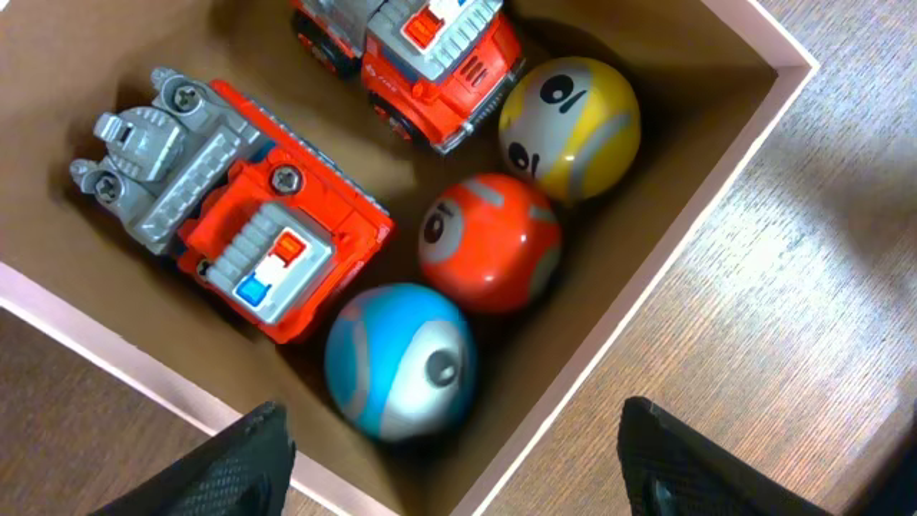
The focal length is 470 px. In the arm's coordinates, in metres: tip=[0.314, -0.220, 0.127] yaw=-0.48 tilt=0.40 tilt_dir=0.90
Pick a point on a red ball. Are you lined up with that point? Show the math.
Red ball: at (492, 228)
Where the gripper would land: (440, 333)
Error right in the image ≈ 0.020 m
Error up in the image ≈ 0.040 m
Image right, in the arm's axes = (cos(yaw), sin(yaw)) = (cos(-0.48), sin(-0.48)) = (0.887, -0.462)
Image up, in the arm's axes = (-sin(yaw), cos(yaw)) = (0.462, 0.887)
Move = error right · image right + error up · image up = 0.020 · (0.887, -0.462) + 0.040 · (0.462, 0.887) = (0.036, 0.026) m
Target = tip + move = (0.314, -0.220) + (0.036, 0.026) = (0.350, -0.194) m
Length of the move = √(0.036² + 0.026²) = 0.044 m
Lined up (within 0.02 m)? 0.044 ≥ 0.02, so no
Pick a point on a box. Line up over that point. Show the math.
Box: at (718, 66)
Where the gripper would land: (440, 333)
Error right in the image ≈ 0.094 m
Error up in the image ≈ 0.096 m
Image right, in the arm's axes = (cos(yaw), sin(yaw)) = (cos(-0.48), sin(-0.48)) = (0.887, -0.462)
Image up, in the arm's axes = (-sin(yaw), cos(yaw)) = (0.462, 0.887)
Move = error right · image right + error up · image up = 0.094 · (0.887, -0.462) + 0.096 · (0.462, 0.887) = (0.128, 0.042) m
Target = tip + move = (0.314, -0.220) + (0.128, 0.042) = (0.442, -0.178) m
Length of the move = √(0.128² + 0.042²) = 0.135 m
Lined up before moving (within 0.02 m)? 0.135 ≥ 0.02, so no
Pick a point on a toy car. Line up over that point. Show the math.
Toy car: at (224, 192)
Where the gripper would land: (440, 333)
Error right in the image ≈ -0.071 m
Error up in the image ≈ 0.051 m
Image right, in the arm's axes = (cos(yaw), sin(yaw)) = (cos(-0.48), sin(-0.48)) = (0.887, -0.462)
Image up, in the arm's axes = (-sin(yaw), cos(yaw)) = (0.462, 0.887)
Move = error right · image right + error up · image up = -0.071 · (0.887, -0.462) + 0.051 · (0.462, 0.887) = (-0.039, 0.078) m
Target = tip + move = (0.314, -0.220) + (-0.039, 0.078) = (0.275, -0.142) m
Length of the move = √((-0.039)² + 0.078²) = 0.087 m
Lined up before moving (within 0.02 m)? 0.087 ≥ 0.02, so no
